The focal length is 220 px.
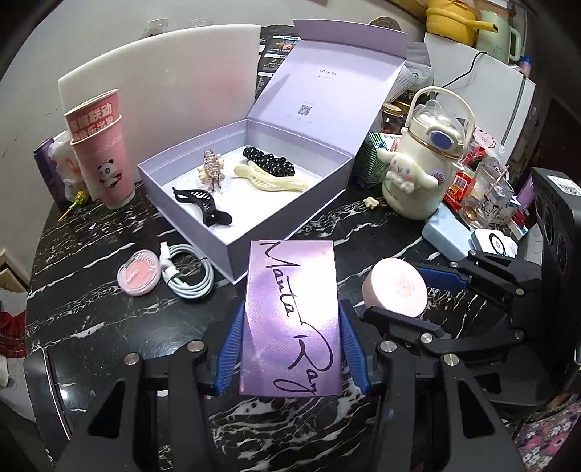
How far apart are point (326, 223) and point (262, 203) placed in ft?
0.292

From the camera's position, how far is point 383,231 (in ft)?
0.928

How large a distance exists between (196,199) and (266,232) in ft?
0.393

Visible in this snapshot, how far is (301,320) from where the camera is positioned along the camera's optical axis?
4.26 inches

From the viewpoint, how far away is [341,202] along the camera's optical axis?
31.3cm

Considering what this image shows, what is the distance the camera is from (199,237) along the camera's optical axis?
8.27 inches

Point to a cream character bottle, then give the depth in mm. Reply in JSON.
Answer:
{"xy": [418, 174], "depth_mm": 228}

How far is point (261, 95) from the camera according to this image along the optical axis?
35.2 centimetres

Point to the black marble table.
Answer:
[91,327]

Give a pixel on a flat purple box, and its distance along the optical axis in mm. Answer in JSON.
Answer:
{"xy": [292, 316], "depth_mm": 109}

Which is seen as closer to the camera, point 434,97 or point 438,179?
point 438,179

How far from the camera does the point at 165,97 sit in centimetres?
25.2

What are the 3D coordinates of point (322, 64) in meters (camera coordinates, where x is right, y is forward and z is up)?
(0.059, 0.298, 0.325)

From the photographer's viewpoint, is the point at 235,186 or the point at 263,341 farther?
the point at 235,186

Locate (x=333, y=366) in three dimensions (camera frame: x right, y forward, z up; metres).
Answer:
(0.022, 0.097, -0.060)

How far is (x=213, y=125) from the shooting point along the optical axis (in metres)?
0.336

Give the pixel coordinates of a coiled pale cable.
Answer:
(187, 274)

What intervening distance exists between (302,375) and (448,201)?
41.3 cm

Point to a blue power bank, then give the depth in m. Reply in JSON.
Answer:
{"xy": [450, 236], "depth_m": 0.250}

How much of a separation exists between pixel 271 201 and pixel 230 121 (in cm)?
19.6

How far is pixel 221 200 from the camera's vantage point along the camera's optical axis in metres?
0.291

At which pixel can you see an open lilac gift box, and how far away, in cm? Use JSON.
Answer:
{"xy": [251, 232], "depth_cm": 19.0}

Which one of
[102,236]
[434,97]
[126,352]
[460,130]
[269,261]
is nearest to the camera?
[269,261]
